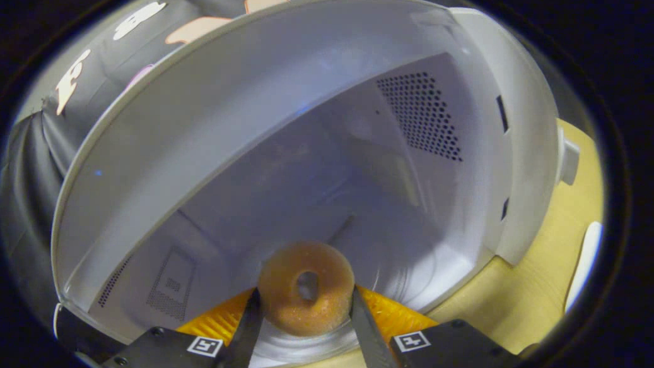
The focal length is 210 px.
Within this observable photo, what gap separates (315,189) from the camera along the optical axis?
31.3 cm

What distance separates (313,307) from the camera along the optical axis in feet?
0.331

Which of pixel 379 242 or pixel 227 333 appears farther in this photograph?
pixel 379 242

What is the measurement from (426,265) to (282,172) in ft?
0.761

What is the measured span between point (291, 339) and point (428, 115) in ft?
0.748

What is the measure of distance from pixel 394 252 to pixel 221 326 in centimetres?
16.3

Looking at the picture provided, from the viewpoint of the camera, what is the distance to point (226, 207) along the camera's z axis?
0.854 feet

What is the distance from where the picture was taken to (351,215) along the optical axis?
0.826 feet

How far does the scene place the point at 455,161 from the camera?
99mm

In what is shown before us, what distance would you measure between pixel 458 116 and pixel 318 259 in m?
0.125

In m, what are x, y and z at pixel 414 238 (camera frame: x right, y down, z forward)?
(0.089, 0.058, 0.181)

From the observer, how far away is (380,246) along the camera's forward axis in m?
0.192

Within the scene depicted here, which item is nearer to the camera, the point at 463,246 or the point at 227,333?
the point at 227,333

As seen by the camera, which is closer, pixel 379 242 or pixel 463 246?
pixel 463 246

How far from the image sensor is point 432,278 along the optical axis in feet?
0.443

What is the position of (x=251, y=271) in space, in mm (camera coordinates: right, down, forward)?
(-102, 137, 239)

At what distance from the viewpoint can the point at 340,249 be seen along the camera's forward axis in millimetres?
213
